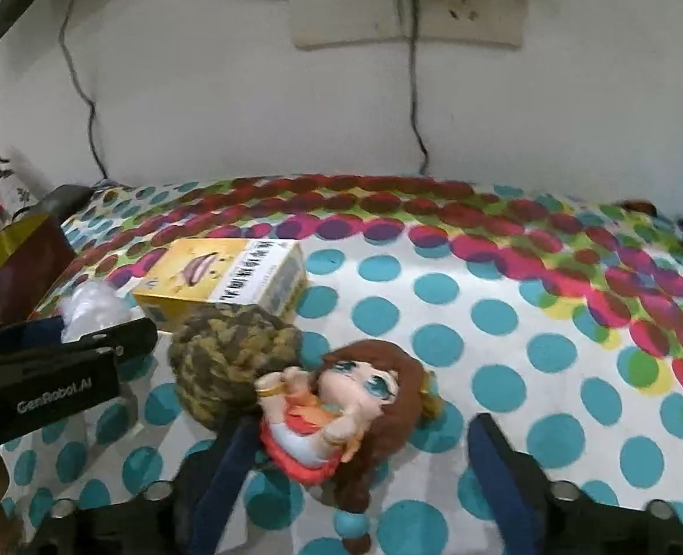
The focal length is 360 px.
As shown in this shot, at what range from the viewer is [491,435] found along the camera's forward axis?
86 mm

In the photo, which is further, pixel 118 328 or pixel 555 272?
pixel 555 272

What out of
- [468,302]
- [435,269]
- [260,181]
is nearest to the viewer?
[468,302]

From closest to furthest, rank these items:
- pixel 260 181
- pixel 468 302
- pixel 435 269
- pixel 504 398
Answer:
pixel 504 398
pixel 468 302
pixel 435 269
pixel 260 181

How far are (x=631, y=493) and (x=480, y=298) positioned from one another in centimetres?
12.2

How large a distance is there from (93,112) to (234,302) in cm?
39.1

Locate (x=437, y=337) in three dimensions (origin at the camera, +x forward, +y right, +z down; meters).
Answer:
(0.165, 0.045, 0.027)

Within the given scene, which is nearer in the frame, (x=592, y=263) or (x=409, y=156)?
(x=592, y=263)

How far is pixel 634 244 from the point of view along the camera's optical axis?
198mm

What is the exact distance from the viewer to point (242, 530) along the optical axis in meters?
0.11

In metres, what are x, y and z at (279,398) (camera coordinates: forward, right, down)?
(0.102, -0.018, 0.035)

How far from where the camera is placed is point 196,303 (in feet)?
0.54

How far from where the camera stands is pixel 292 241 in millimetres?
189

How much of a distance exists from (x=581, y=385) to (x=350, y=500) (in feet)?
0.37

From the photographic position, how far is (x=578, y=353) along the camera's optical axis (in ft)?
0.47

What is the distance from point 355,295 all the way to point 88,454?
168 mm

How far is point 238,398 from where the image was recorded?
0.11m

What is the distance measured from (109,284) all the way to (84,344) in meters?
0.15

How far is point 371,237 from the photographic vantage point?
23.2 cm

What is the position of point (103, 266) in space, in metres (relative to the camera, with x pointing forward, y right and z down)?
(0.270, -0.208, -0.016)

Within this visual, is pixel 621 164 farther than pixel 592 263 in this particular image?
Yes

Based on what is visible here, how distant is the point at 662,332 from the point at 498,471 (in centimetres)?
15.2

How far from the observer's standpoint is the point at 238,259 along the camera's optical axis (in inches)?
7.20
